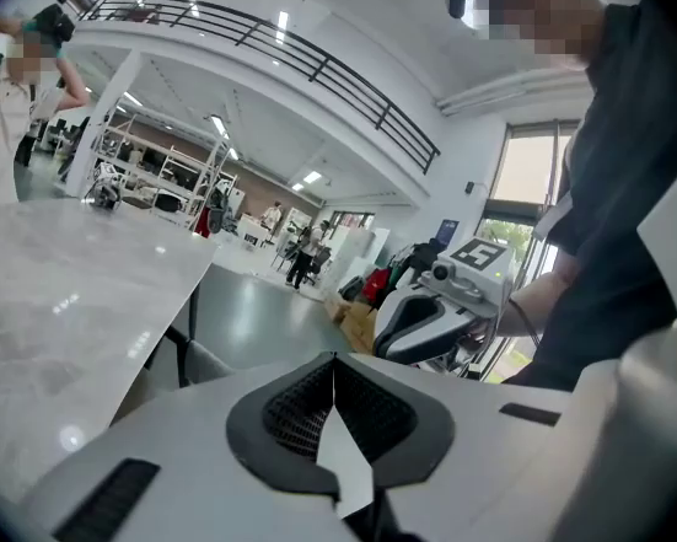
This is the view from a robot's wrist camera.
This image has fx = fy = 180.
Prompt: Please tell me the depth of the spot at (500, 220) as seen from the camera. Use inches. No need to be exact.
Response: 84 in.

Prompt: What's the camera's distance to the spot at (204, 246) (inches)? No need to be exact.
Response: 28 in.

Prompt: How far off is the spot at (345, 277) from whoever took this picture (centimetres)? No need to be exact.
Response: 350 cm.

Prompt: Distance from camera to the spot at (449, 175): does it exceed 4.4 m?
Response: No.

